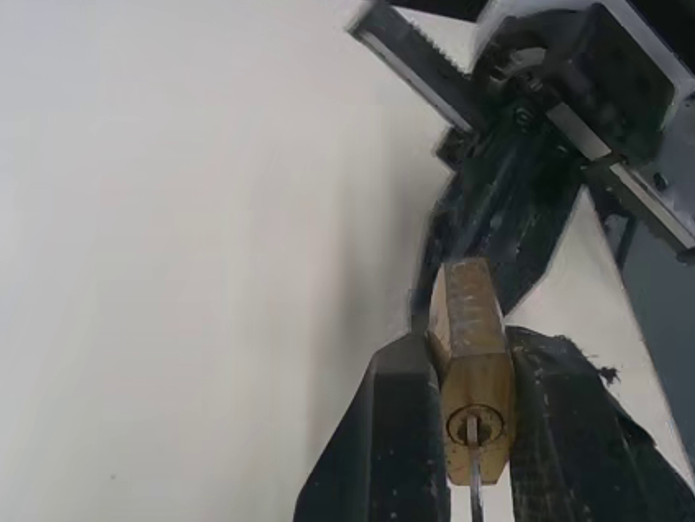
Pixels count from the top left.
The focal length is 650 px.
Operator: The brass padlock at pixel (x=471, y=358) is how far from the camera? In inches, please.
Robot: 3.3
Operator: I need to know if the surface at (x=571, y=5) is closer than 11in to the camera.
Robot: yes
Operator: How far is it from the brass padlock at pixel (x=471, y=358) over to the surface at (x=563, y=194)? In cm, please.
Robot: 10.8
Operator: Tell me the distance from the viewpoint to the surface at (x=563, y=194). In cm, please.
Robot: 17.7
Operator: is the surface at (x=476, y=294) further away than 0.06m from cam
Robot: yes
